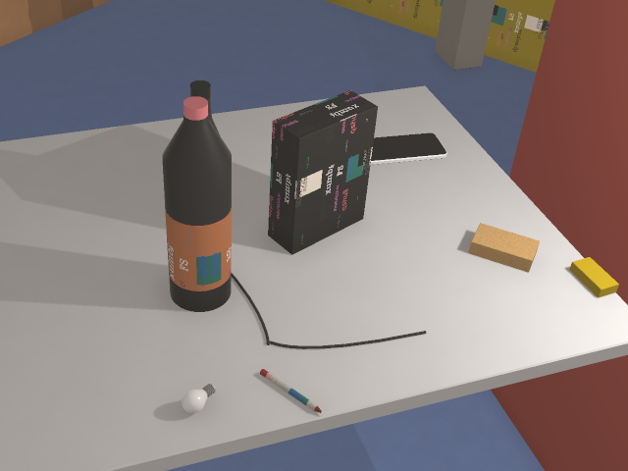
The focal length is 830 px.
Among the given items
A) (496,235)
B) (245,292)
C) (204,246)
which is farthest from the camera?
(496,235)

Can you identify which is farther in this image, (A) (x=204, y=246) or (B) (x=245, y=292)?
(B) (x=245, y=292)

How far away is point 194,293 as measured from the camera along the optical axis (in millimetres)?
1148

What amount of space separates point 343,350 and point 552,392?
101.8 centimetres

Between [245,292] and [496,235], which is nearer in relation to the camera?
[245,292]

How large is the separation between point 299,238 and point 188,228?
240 millimetres

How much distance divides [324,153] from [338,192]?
3.67 inches

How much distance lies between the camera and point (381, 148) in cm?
151.4

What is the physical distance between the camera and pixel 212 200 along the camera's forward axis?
3.460 ft

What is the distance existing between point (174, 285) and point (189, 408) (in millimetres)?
206

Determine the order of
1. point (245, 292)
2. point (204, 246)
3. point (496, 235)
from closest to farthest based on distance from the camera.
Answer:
1. point (204, 246)
2. point (245, 292)
3. point (496, 235)

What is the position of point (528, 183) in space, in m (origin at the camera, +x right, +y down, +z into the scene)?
(0.491, -0.118, 1.927)

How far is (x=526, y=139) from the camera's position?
190.4cm

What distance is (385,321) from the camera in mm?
1181

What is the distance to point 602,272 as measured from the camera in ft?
4.161

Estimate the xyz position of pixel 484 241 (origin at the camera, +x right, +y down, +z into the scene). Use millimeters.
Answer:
(262, 10, 1296)

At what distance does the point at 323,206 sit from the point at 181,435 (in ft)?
1.396

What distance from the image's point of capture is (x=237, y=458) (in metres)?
2.037

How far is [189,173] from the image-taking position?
1.023 m

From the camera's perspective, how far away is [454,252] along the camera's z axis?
131.0cm

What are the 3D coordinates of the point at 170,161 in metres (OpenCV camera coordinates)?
(-0.179, -0.092, 1.032)

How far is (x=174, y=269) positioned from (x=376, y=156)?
19.80 inches
